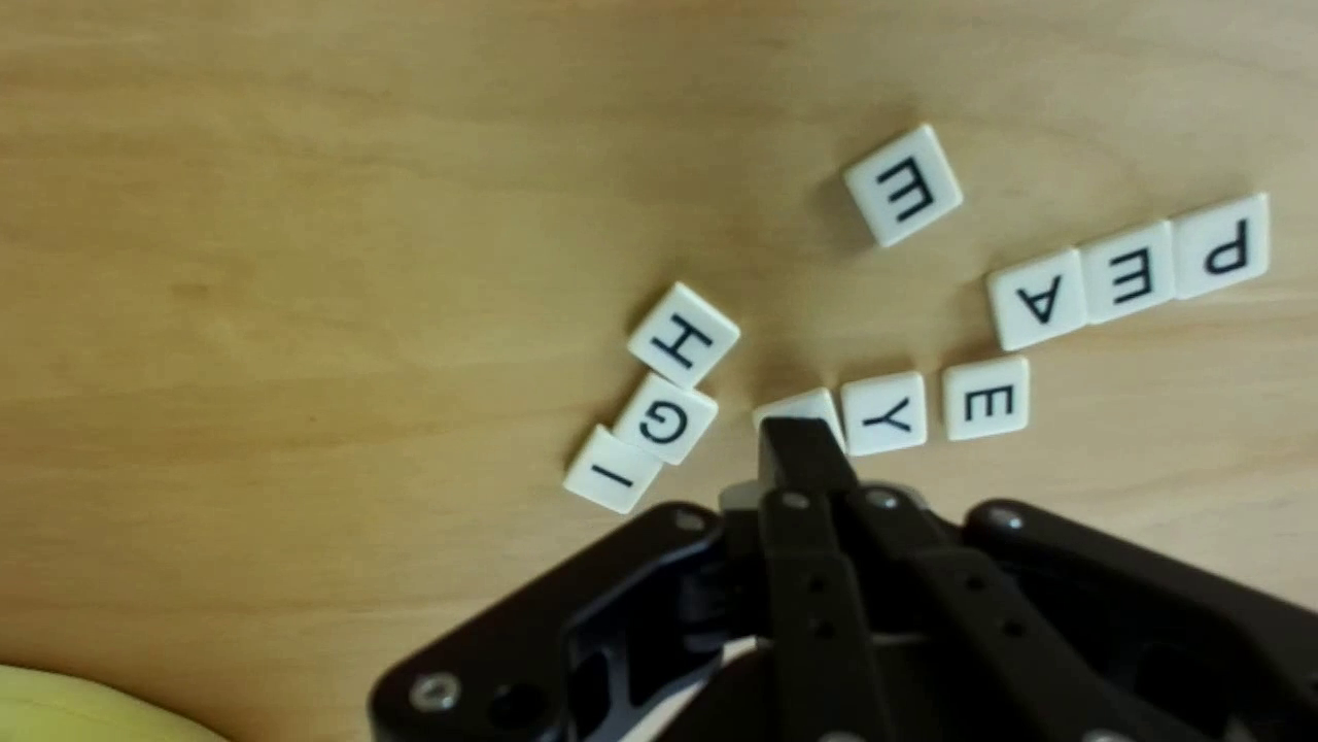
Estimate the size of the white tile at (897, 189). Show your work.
True size: about 1.9 cm
Edges: (861, 210), (947, 162)
Apparent size = sqrt((947 - 861)^2 + (210 - 162)^2) = 98 px
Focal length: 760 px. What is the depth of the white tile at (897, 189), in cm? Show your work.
Distance from the camera = focal length * true size / apparent size = 760 * 1.9 / 98 = 14.7 cm
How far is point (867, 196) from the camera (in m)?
0.153
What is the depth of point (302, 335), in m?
0.168
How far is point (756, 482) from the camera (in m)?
0.171
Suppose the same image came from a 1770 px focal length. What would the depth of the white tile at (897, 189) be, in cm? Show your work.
Distance from the camera = focal length * true size / apparent size = 1770 * 1.9 / 98 = 34.3 cm
